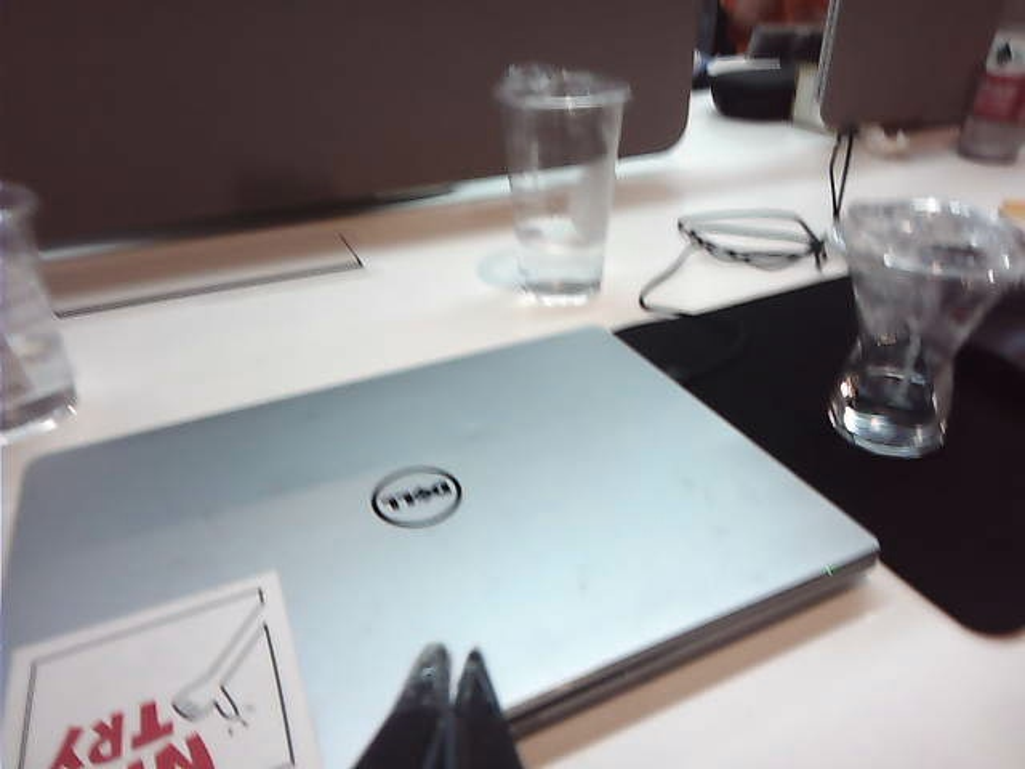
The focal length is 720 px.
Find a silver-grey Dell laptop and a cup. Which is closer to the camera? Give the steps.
Silver-grey Dell laptop: at (535, 503), depth ≈ 32.2 cm
Cup: at (561, 112), depth ≈ 46.7 cm
Comparison: 32.2 < 46.7
Closer to the camera: silver-grey Dell laptop
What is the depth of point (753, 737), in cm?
24.7
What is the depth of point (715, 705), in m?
0.258
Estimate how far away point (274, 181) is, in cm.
67.8
